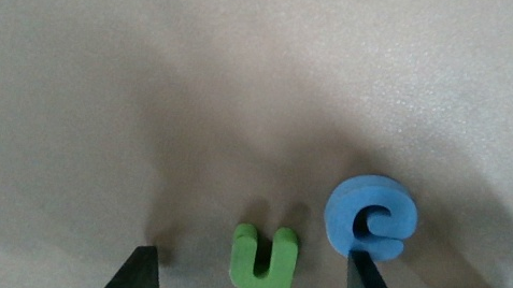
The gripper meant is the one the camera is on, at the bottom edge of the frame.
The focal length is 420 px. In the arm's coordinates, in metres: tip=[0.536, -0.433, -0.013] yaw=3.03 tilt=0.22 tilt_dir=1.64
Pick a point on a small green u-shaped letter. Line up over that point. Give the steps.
Small green u-shaped letter: pixel (251, 277)
Spot straight below the gripper: (251, 279)
Offset right in the image ≈ 0.000 m
Offset up in the image ≈ 0.014 m
Image right, in the arm's axes = (cos(yaw), sin(yaw)) = (cos(3.03), sin(3.03)) = (-0.994, 0.111)
Image up, in the arm's axes = (-sin(yaw), cos(yaw)) = (-0.111, -0.994)
Move = offset right · image right + offset up · image up = 0.000 · (-0.994, 0.111) + 0.014 · (-0.111, -0.994) = (-0.002, -0.014) m
Goal = tip + move = (0.536, -0.433) + (-0.002, -0.014) = (0.534, -0.447) m
Distance to move = √((-0.002)² + (-0.014)²) = 0.014 m
Already lined up (within 0.02 m)? 0.014 < 0.02, so yes
